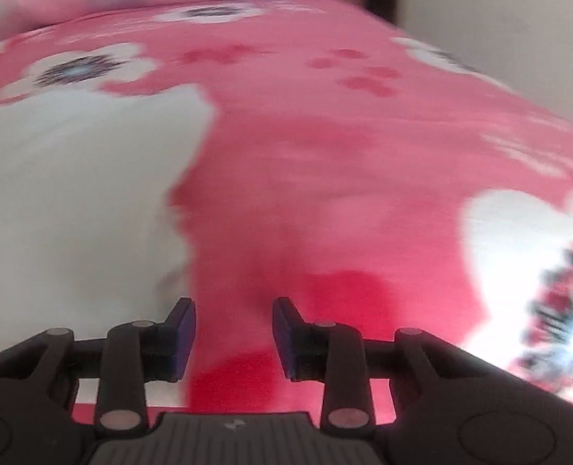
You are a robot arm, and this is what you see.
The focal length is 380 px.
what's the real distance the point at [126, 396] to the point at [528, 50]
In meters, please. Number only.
1.572
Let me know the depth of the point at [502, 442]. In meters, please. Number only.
0.051
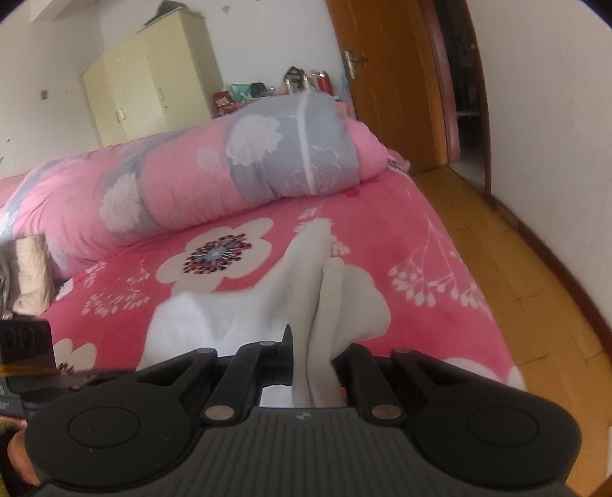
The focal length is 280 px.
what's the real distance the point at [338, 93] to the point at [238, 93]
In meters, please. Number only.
0.736
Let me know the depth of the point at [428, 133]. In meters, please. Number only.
1.875
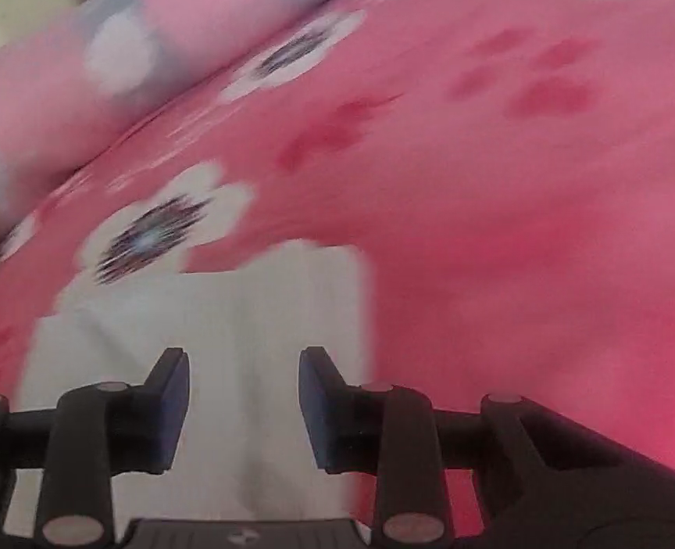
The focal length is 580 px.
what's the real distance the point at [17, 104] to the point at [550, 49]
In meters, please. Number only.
0.766
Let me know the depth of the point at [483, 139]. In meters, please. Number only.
0.373
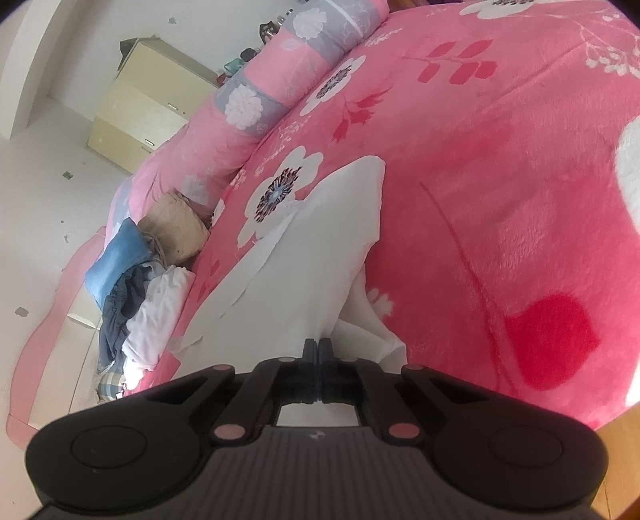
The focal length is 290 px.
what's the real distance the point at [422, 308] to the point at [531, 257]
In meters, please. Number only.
0.073
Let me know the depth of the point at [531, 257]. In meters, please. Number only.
0.129
